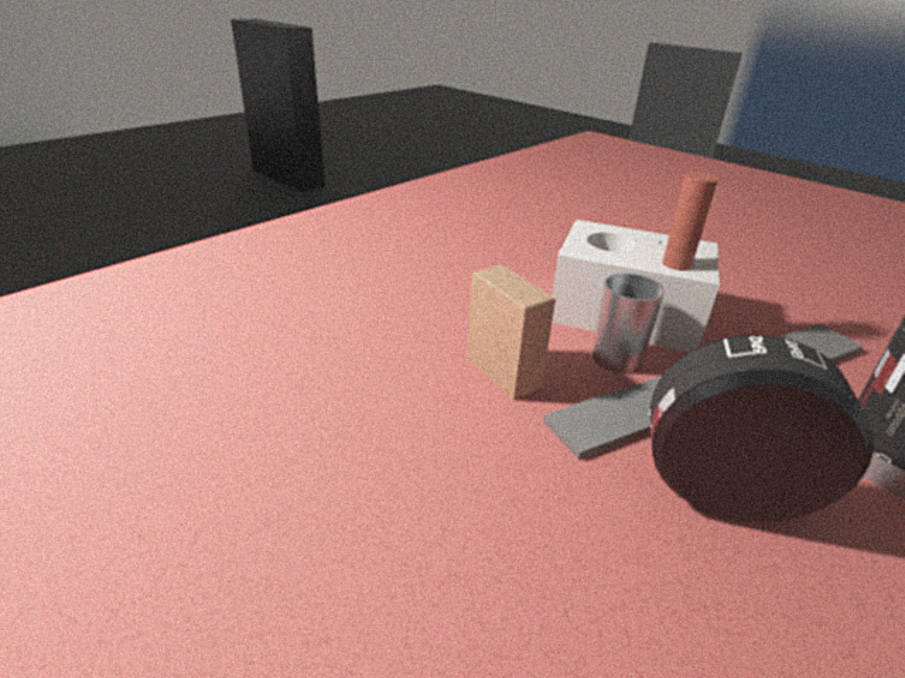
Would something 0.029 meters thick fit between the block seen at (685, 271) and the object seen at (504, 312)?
yes
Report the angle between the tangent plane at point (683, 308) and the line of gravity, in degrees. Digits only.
0
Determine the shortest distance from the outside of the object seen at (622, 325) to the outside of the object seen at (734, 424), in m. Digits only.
0.071
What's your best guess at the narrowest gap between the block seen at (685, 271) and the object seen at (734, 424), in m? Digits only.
0.111
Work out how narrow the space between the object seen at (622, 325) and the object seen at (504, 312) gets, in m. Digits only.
0.046
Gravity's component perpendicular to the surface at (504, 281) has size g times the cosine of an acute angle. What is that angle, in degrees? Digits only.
1
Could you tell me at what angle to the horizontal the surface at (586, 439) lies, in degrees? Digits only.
1
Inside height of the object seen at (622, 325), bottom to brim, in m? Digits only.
0.049
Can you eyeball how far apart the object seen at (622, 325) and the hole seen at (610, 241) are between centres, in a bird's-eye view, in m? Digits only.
0.069
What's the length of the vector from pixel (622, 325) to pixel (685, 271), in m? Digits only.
0.064
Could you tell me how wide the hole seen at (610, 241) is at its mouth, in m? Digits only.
0.034
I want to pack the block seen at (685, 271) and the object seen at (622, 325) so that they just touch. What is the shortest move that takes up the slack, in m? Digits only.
0.011
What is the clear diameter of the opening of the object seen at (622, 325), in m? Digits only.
0.033
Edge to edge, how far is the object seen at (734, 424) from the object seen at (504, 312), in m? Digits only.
0.070
